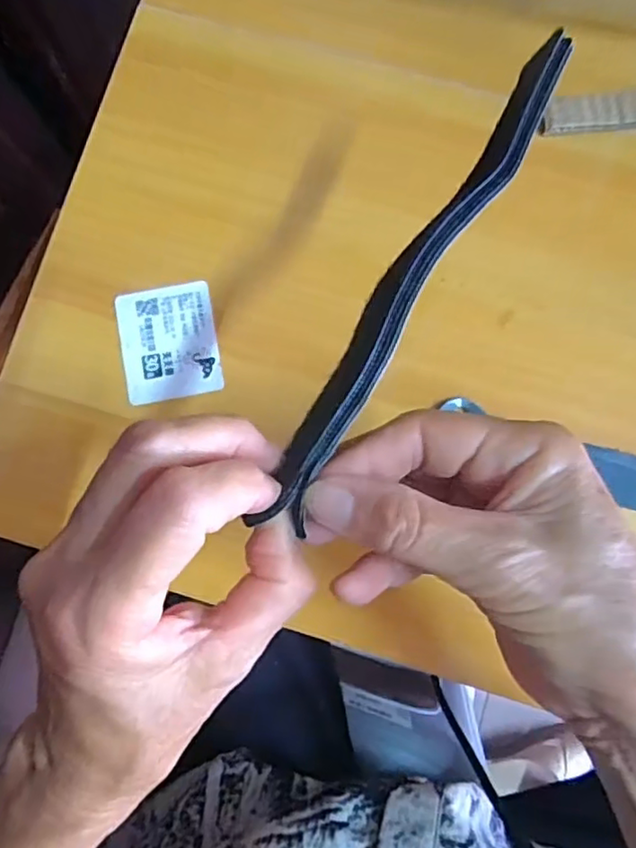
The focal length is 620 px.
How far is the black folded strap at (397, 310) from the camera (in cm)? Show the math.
Opposite edges: (562, 29), (271, 518)
True size ≈ 18.8 cm
Apparent size = √((562 − 271)² + (518 − 29)²) = 569 px
Distance = focal length × true size ÷ apparent size = 620 × 18.8 ÷ 569 = 20.5 cm
